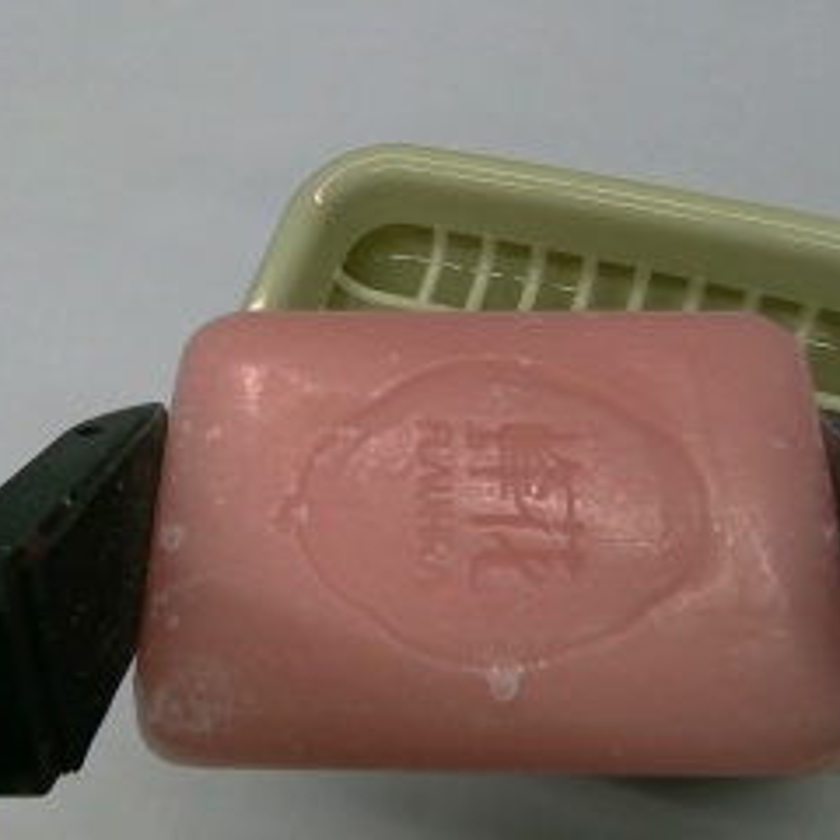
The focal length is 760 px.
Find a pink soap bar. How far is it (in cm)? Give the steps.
Pixel: (495, 568)
Endpoints: (156, 540), (839, 545)
Size in pixels = √((839 − 156)² + (545 − 540)²) = 683 px
True size ≈ 7.4 cm
Distance from the camera = focal length × true size / size in pixels = 760 × 7.4 / 683 = 8.2 cm
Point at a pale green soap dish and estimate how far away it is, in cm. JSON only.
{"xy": [425, 229], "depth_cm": 15.0}
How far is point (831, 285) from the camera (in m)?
0.129
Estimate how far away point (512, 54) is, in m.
0.190
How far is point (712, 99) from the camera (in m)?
0.177
